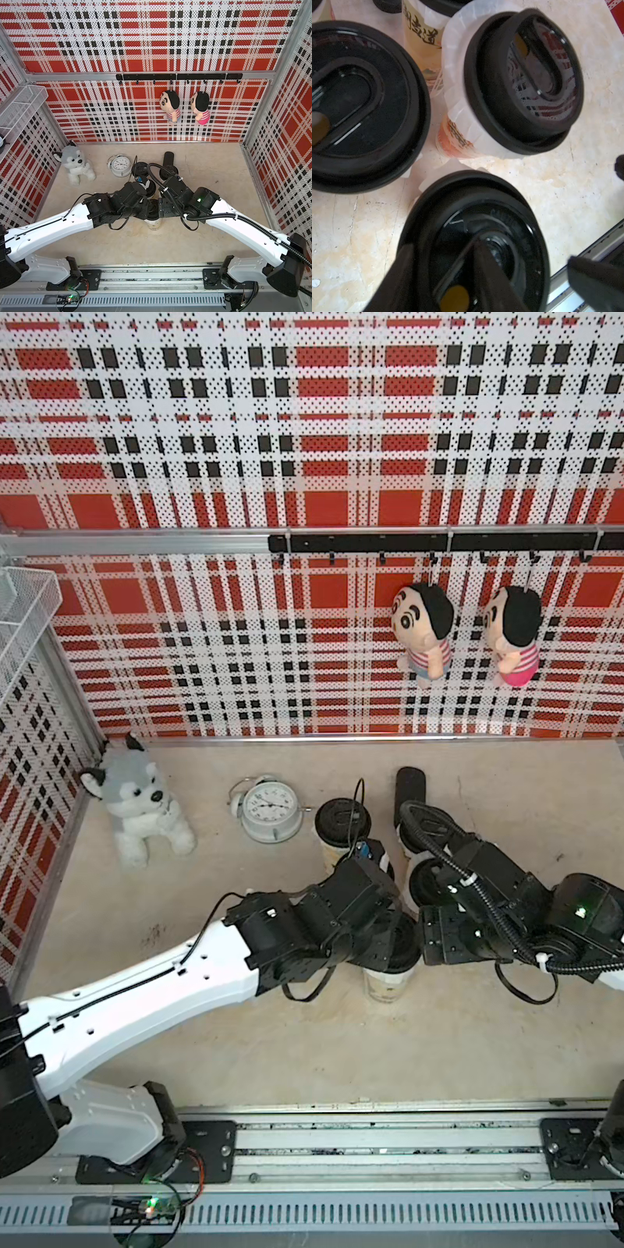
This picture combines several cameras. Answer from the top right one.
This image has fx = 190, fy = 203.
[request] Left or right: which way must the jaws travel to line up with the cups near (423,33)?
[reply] left
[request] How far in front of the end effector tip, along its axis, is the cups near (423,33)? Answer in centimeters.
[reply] 12.1 centimeters
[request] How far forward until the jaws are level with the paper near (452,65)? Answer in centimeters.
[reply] 7.2 centimeters
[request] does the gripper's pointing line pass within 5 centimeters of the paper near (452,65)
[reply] no
